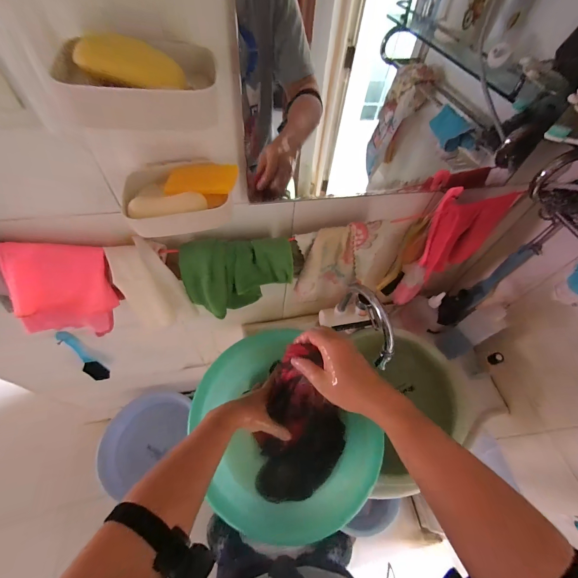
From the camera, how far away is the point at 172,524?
297 millimetres

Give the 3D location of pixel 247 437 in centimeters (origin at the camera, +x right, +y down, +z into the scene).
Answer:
(-9.2, 33.0, 61.6)

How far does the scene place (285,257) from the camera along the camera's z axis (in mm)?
448

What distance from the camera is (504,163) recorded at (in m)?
0.491

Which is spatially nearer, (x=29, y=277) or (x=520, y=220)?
(x=29, y=277)

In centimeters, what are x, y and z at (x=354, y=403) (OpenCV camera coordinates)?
(7.9, 13.8, 33.6)

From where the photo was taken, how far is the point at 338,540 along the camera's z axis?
1031 mm

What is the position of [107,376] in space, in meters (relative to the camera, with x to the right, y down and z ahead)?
(-0.492, 0.236, 0.752)

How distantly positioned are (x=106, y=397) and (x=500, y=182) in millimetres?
1636

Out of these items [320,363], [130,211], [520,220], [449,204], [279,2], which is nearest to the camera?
[130,211]

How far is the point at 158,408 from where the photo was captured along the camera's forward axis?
100.1 centimetres

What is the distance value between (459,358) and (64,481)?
1529mm

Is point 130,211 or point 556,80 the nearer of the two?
point 130,211

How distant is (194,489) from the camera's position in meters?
0.340

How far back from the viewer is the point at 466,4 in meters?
0.541

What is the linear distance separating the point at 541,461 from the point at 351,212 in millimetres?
680

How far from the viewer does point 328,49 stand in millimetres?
1411

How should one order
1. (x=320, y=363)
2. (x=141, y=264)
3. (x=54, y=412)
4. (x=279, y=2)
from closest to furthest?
(x=320, y=363), (x=141, y=264), (x=279, y=2), (x=54, y=412)

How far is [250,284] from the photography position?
479 millimetres

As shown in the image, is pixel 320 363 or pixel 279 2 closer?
pixel 320 363

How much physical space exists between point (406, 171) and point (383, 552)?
137.1 centimetres

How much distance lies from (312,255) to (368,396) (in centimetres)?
23.4

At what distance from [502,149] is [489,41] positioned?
0.261m
